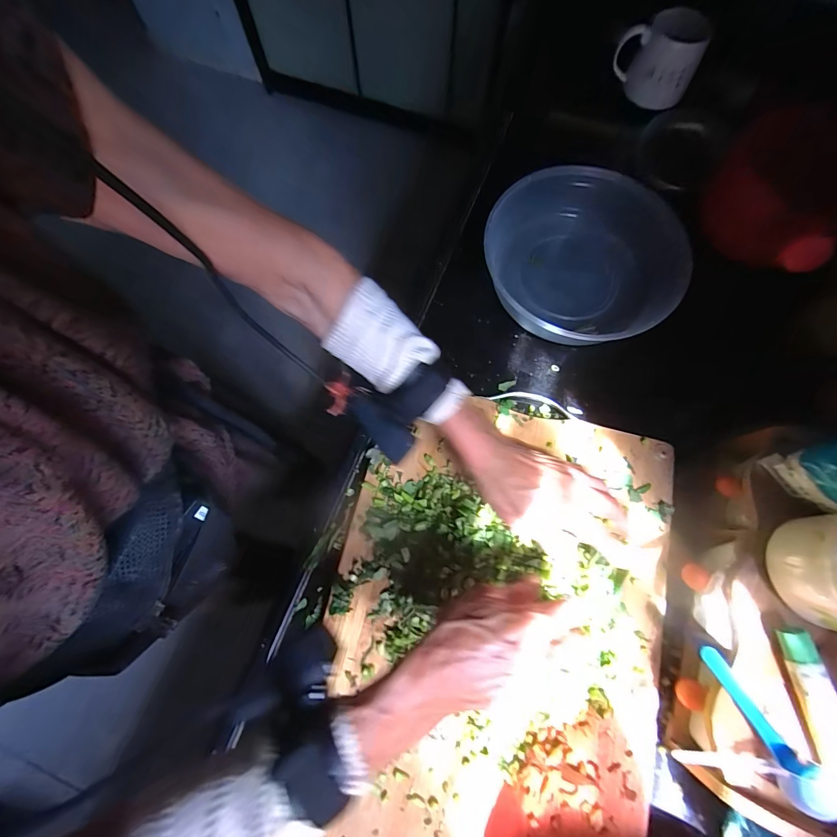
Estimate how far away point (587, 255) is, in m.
0.461
